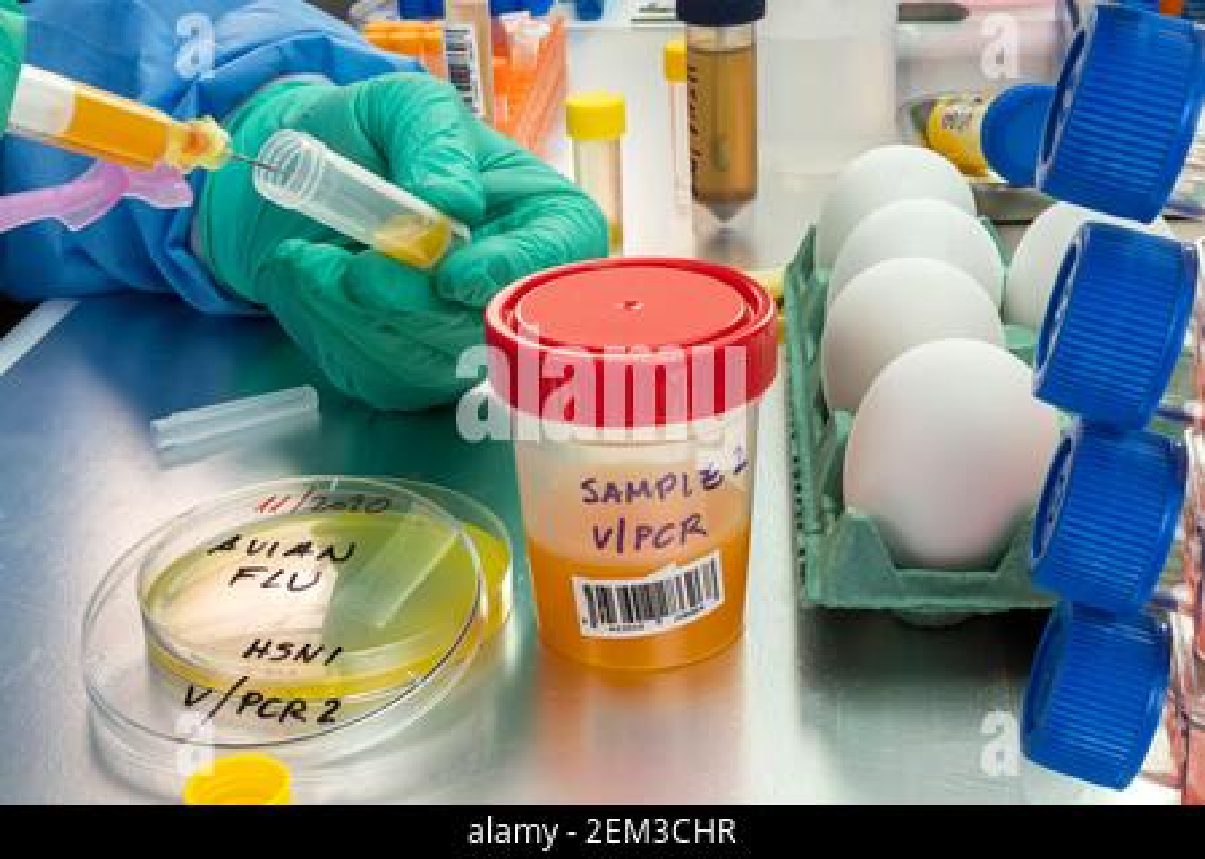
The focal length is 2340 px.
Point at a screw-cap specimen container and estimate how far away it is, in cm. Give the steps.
Position in the image: (637, 452)
Endpoints: (632, 264), (642, 667)
Size in pixels = √((642 - 632)² + (667 - 264)²) = 403 px
True size ≈ 9.1 cm
Distance = focal length · true size / size in pixels = 2340 · 9.1 / 403 = 52.8 cm
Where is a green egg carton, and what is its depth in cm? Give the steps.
Position in the image: (852, 532)
Endpoints: (787, 269), (937, 624)
Size in pixels = √((937 - 787)² + (624 - 269)²) = 385 px
True size ≈ 8.9 cm
Distance = focal length · true size / size in pixels = 2340 · 8.9 / 385 = 54.1 cm
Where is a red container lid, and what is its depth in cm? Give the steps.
Position in the image: (632, 342)
Endpoints: (492, 347), (776, 339)
Size in pixels = √((776 - 492)² + (347 - 339)²) = 284 px
True size ≈ 6.3 cm
Distance = focal length · true size / size in pixels = 2340 · 6.3 / 284 = 51.9 cm
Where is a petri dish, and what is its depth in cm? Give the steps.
Position in the image: (293, 624)
Endpoints: (89, 688), (508, 554)
Size in pixels = √((508 - 89)² + (688 - 554)²) = 440 px
True size ≈ 10.8 cm
Distance = focal length · true size / size in pixels = 2340 · 10.8 / 440 = 57.4 cm
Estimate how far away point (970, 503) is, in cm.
53.7
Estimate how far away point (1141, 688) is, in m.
0.494
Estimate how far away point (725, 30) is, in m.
0.797
